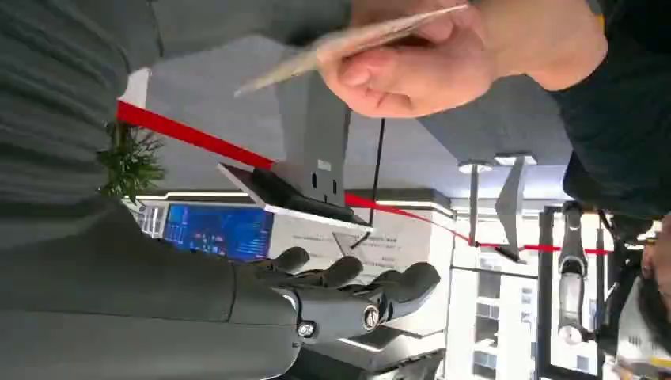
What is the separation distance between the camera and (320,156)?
3.869ft

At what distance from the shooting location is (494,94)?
199.3 cm

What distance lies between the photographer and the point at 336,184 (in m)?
1.20
